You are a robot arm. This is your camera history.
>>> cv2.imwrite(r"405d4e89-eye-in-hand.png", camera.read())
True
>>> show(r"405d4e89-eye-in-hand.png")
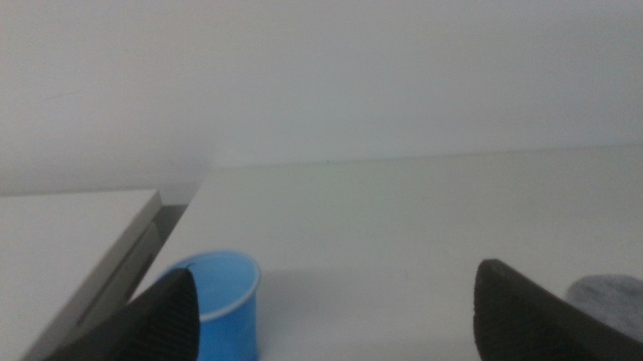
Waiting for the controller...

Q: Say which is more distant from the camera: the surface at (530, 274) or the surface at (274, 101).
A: The surface at (274, 101).
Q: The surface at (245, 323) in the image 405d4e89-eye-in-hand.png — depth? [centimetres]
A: Roughly 29.8 cm.
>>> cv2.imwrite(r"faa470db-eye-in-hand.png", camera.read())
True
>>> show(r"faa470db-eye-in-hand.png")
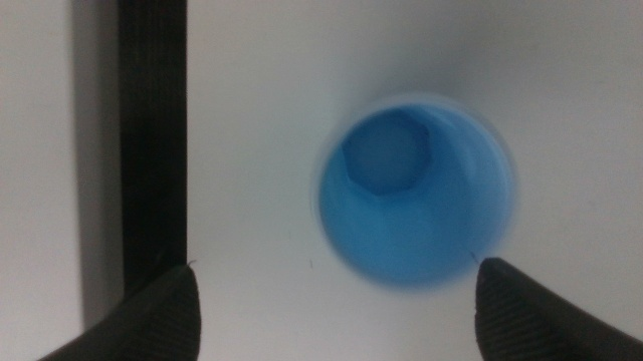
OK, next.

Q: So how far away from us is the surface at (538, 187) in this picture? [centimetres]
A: Roughly 23.6 cm.
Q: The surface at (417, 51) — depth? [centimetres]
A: Roughly 22.0 cm.
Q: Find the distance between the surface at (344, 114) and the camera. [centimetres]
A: Roughly 22.7 cm.
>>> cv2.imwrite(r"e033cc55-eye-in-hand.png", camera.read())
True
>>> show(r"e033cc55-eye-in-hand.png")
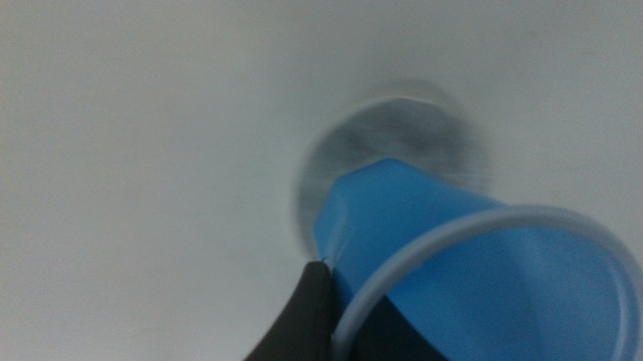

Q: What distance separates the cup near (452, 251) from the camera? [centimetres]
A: Roughly 17.8 cm.
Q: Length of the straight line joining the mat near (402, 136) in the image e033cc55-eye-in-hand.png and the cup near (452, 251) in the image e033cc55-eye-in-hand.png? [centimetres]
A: Roughly 5.4 cm.
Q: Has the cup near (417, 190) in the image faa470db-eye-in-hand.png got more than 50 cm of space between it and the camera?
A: No.
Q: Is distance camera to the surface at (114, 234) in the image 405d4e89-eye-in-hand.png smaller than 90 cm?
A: Yes.
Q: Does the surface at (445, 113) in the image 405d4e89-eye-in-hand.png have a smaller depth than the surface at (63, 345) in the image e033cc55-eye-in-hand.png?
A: No.
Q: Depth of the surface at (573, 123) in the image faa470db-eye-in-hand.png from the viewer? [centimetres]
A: Roughly 22.9 cm.
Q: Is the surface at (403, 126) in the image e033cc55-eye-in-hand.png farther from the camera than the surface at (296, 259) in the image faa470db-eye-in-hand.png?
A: No.
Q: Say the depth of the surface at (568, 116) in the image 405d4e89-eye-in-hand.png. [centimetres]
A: Roughly 61.6 cm.
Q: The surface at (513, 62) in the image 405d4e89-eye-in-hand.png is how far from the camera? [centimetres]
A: Roughly 58.4 cm.
